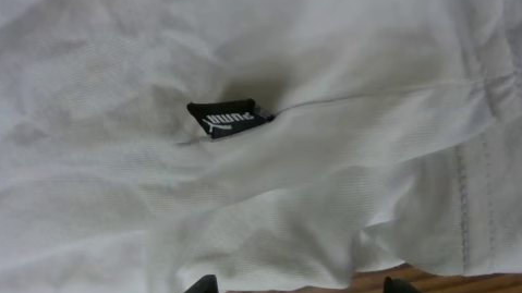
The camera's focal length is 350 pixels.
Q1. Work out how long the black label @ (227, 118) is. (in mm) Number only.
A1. 22

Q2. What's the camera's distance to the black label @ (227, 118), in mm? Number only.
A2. 100

